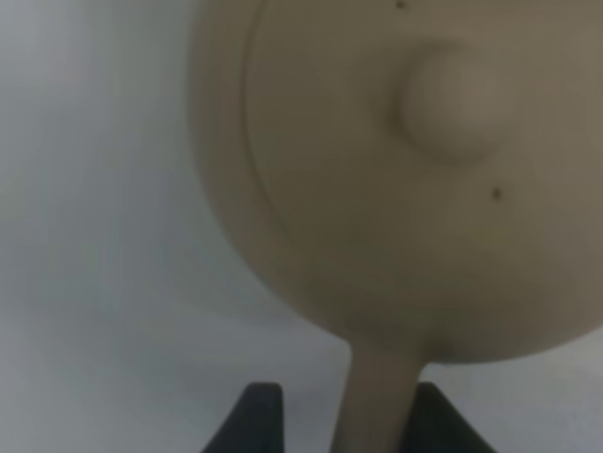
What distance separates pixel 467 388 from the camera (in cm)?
18.0

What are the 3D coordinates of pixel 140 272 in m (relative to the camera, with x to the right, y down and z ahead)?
(-0.044, 0.013, 0.195)

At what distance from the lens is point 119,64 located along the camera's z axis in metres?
0.180

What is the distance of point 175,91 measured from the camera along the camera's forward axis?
176 mm

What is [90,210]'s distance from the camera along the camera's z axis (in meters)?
0.195

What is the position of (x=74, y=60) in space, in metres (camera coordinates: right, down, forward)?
(-0.059, -0.043, 0.184)

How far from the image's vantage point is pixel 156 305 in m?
0.196

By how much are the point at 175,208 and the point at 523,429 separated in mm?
106

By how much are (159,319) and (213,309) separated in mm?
17

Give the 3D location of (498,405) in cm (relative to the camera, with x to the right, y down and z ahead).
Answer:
(5.0, 4.5, 17.9)

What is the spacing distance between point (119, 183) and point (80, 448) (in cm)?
8.6

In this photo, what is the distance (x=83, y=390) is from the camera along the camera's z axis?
211 millimetres

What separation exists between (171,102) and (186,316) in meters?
0.058

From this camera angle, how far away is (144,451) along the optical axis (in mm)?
210

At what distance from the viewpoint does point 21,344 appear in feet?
0.698

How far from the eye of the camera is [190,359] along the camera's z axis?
19.8cm

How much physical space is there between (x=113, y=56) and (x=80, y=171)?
0.110 feet

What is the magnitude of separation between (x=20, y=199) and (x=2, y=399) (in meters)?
0.065
